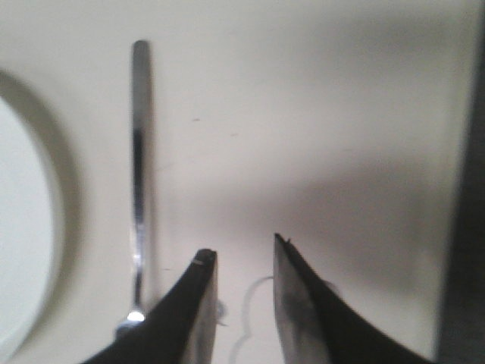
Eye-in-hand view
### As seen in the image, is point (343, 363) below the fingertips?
Yes.

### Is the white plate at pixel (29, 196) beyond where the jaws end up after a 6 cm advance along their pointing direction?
yes

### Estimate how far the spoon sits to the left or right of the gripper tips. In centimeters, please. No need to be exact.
The side offset from the fingertips to the spoon works out to 6 cm left.

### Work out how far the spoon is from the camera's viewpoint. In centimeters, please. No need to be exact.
In camera coordinates, the spoon has a depth of 20 cm.

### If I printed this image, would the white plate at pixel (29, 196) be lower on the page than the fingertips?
No.

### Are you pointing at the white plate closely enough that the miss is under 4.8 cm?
no

